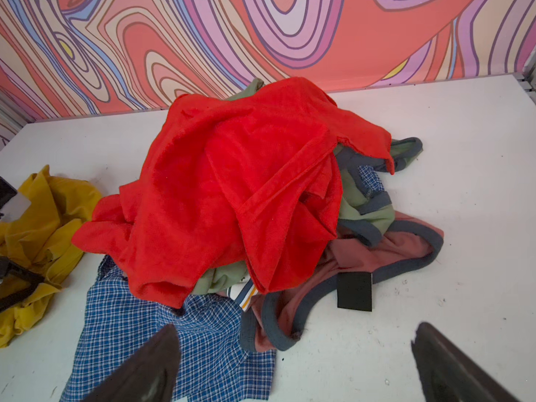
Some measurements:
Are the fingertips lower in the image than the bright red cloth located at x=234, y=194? Yes
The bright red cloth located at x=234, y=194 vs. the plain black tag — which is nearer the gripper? The bright red cloth
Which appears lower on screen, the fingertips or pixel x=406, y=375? Pixel x=406, y=375
